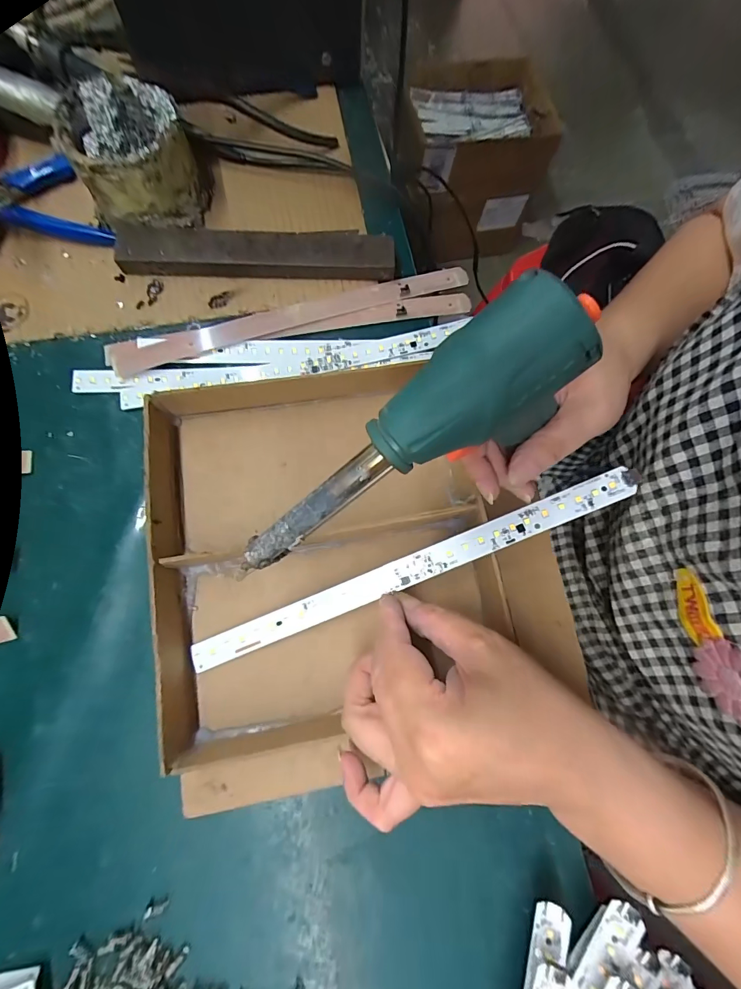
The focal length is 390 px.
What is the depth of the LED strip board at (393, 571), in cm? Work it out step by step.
Endpoints: (192, 663), (635, 476)
True size ≈ 29.2 cm
Apparent size = √((635 - 192)² + (663 - 476)²) = 481 px
Depth = focal length × true size / apparent size = 390 × 29.2 / 481 = 23.7 cm
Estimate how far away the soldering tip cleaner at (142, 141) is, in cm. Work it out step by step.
Endpoints: (55, 145), (192, 146)
True size ≈ 9.6 cm
Apparent size = √((192 - 55)² + (146 - 145)²) = 137 px
Depth = focal length × true size / apparent size = 390 × 9.6 / 137 = 27.3 cm
